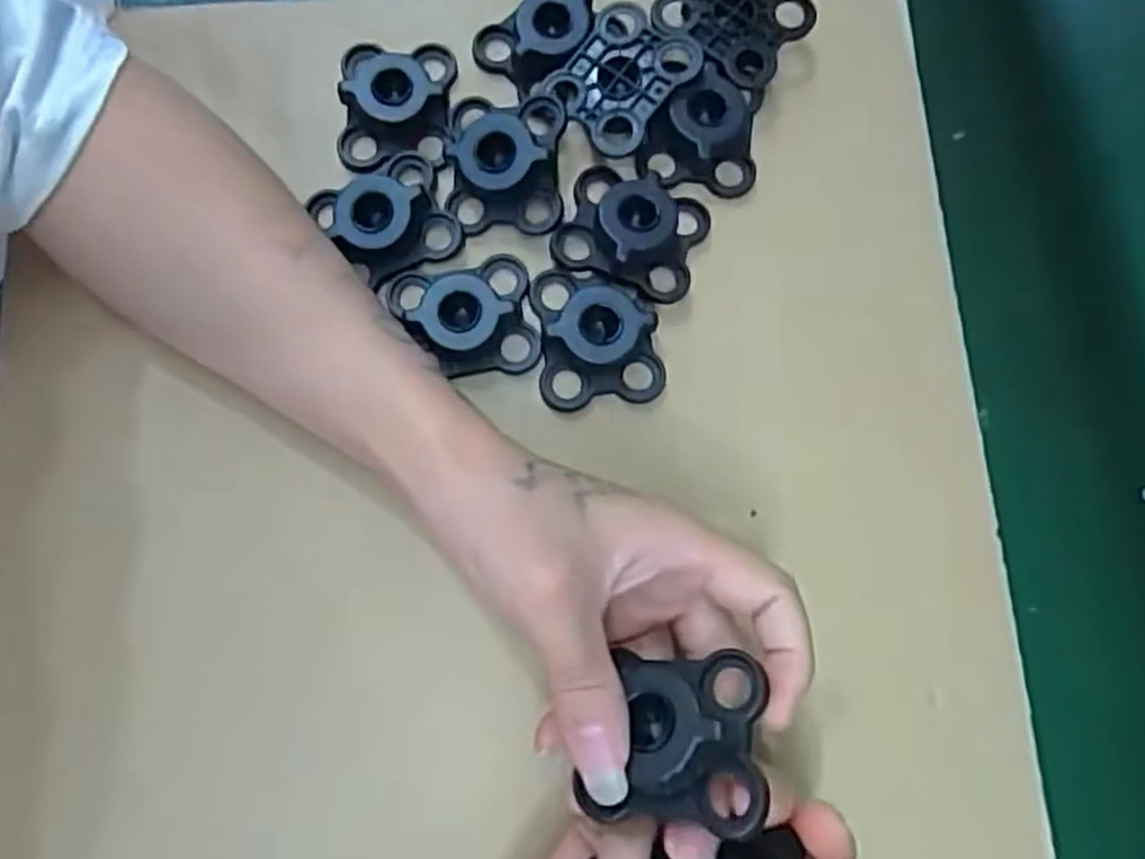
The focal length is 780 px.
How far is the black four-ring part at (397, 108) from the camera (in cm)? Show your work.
Edge pixels: (371, 45), (371, 170)
Physical size: about 5.5 cm
Apparent size = 170 - 45 = 125 px
Depth = focal length * physical size / apparent size = 780 * 5.5 / 125 = 34.3 cm
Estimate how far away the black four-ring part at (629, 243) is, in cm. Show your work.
Edge pixels: (552, 236), (689, 287)
Physical size: about 6.0 cm
Apparent size = sqrt((689 - 552)^2 + (287 - 236)^2) = 146 px
Depth = focal length * physical size / apparent size = 780 * 6.0 / 146 = 32.1 cm
